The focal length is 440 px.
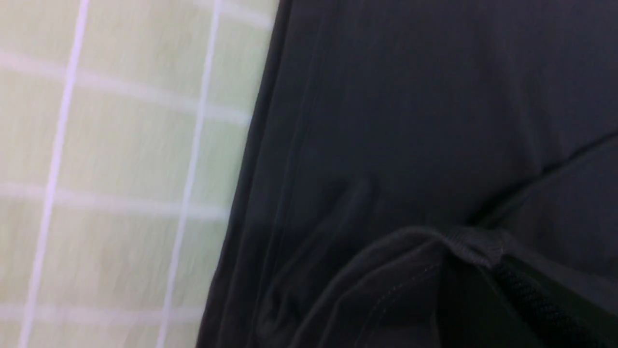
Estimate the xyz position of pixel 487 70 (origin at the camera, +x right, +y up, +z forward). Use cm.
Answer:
(10.5, 6.4, 26.0)

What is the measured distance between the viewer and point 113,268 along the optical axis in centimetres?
17.2

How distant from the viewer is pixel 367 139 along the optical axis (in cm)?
22.8

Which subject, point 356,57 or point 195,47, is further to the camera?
point 356,57

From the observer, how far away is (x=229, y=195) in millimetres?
193

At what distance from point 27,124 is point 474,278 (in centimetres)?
15.4

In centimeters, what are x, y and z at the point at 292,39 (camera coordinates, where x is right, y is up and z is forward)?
(-0.8, 6.4, 20.1)

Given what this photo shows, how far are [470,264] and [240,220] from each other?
114 mm

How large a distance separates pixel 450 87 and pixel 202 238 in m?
0.160

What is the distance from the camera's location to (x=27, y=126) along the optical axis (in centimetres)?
15.5

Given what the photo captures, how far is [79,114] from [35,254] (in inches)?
2.10

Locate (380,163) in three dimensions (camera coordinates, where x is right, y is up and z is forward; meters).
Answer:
(0.037, 0.009, 0.232)

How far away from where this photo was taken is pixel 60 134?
16.0 cm

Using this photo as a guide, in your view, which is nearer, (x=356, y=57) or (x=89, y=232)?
(x=89, y=232)

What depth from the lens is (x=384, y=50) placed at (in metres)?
0.228

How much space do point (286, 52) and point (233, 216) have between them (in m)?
0.078

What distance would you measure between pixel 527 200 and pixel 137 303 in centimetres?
23.6

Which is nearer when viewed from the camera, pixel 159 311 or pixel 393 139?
pixel 159 311

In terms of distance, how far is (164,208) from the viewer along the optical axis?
180mm

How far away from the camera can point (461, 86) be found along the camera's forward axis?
25.3cm

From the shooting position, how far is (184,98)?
180 millimetres
